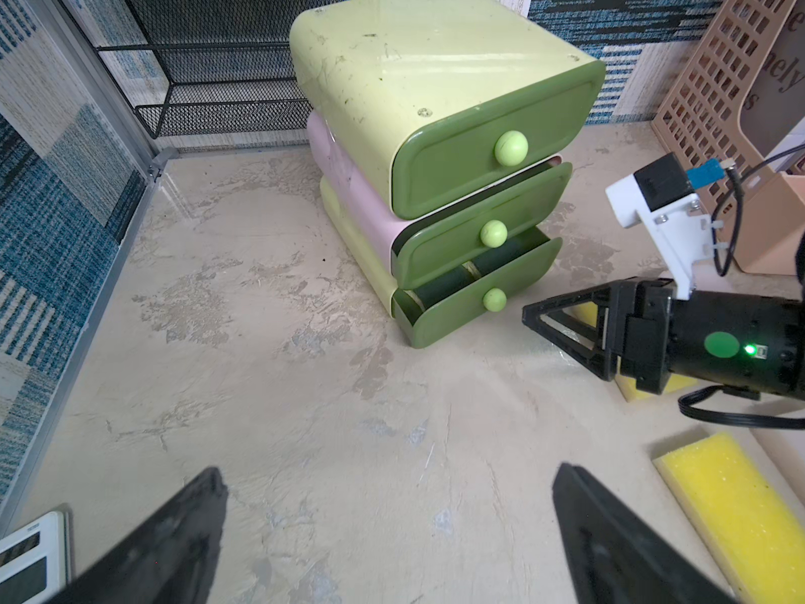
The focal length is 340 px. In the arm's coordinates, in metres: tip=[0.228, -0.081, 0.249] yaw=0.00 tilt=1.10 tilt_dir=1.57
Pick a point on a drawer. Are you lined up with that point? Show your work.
Drawer: at (439, 242)
Spot straight below the gripper: (394, 532)
Gap right in the picture ≈ 0.038 m
Gap up in the picture ≈ 0.188 m
Picture right, in the arm's axes = (cos(yaw), sin(yaw)) = (cos(0.00), sin(0.00)) = (1.000, 0.000)
Picture up, in the arm's axes = (-sin(yaw), cos(yaw)) = (0.000, 1.000)
Move = gap right × picture right + gap up × picture up = 0.038 × (1.000, 0.000) + 0.188 × (0.000, 1.000) = (0.038, 0.188) m
Target = tip + move = (0.228, -0.081) + (0.038, 0.188) = (0.266, 0.107) m
Distance to move = √(0.038² + 0.188²) = 0.192 m
Lined up (within 0.02 m)? 0.192 ≥ 0.02, so no
